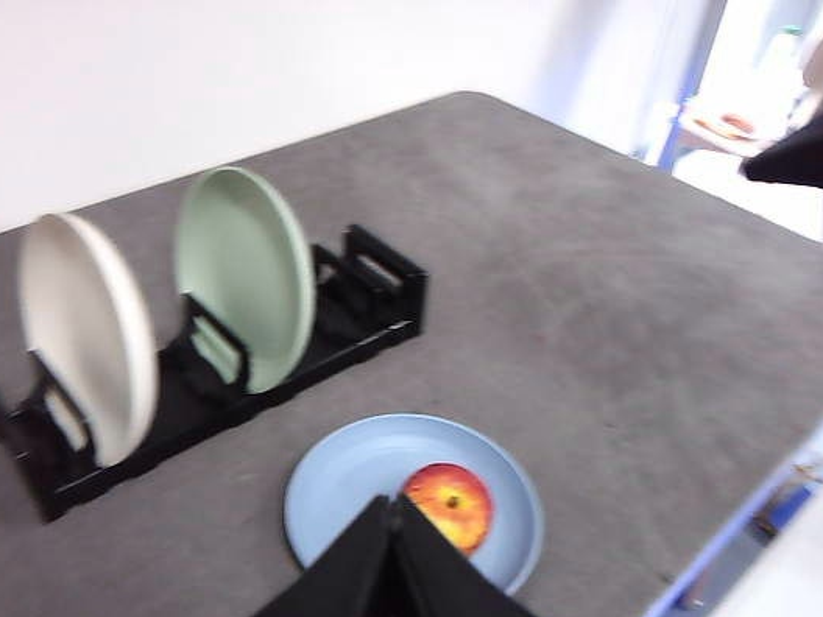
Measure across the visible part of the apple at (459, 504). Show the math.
Actual size ≈ 7.2 cm
Edge pixels: (424, 467), (486, 533)
Size in pixels = √((486 − 424)² + (533 − 467)²) = 91 px
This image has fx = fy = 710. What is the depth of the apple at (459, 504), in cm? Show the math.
Distance from the camera = focal length × actual size / size in pixels = 710 × 7.2 / 91 = 56.2 cm
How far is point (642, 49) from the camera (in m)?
1.535
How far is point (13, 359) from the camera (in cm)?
67.8
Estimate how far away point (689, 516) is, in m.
0.591
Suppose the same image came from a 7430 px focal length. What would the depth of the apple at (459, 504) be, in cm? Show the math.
Distance from the camera = focal length × actual size / size in pixels = 7430 × 7.2 / 91 = 587.9 cm
